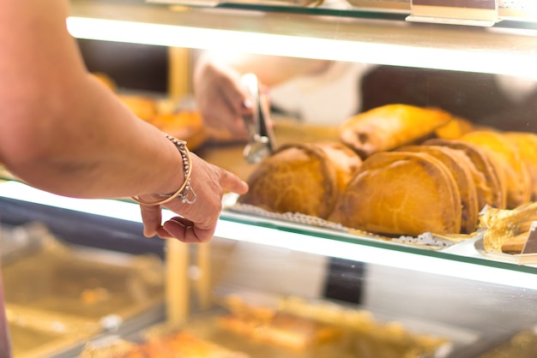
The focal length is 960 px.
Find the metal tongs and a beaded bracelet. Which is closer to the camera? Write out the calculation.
Metal tongs: pixel (257, 123), depth ≈ 127.0 cm
Beaded bracelet: pixel (185, 187), depth ≈ 96.4 cm
Comparison: 96.4 < 127.0
Closer: beaded bracelet
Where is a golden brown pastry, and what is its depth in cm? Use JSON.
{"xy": [401, 196], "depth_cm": 108.0}
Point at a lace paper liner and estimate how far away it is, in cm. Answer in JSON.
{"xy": [325, 223], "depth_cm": 112.3}
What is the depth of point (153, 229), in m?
1.07
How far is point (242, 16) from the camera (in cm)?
118.8
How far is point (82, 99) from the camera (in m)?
0.82
